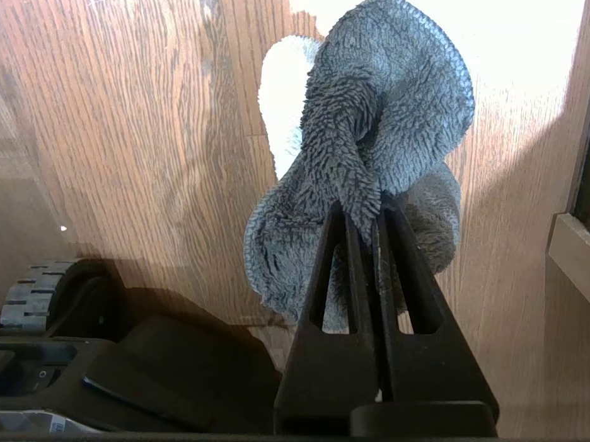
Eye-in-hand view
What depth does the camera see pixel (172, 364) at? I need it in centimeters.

43.9

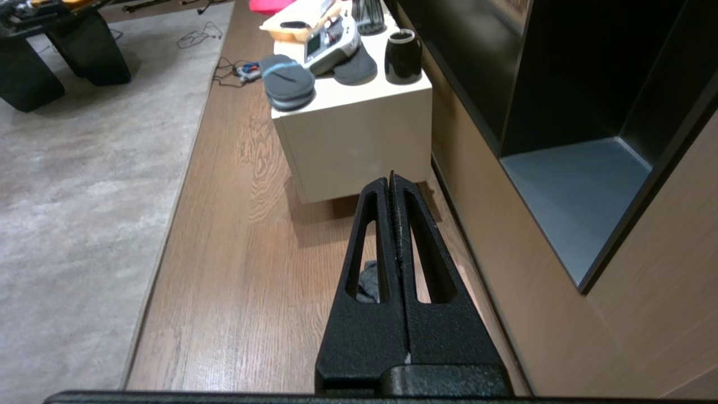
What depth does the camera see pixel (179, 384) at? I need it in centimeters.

83.7

